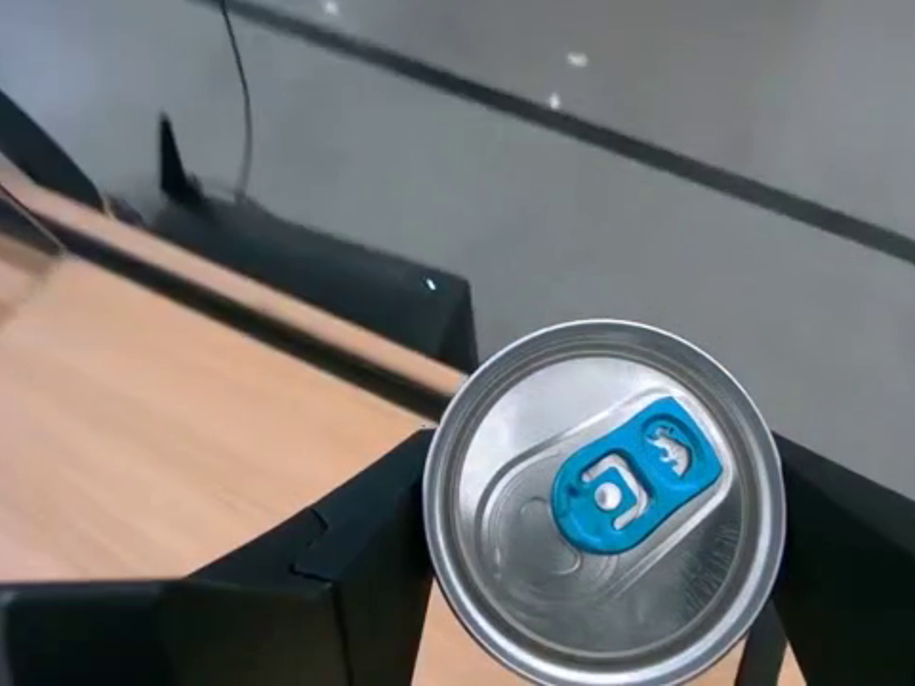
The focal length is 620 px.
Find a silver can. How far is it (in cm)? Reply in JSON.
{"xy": [605, 488], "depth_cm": 9.0}
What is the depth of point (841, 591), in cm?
7.4
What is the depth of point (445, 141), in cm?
157.2
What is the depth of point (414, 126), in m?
1.591
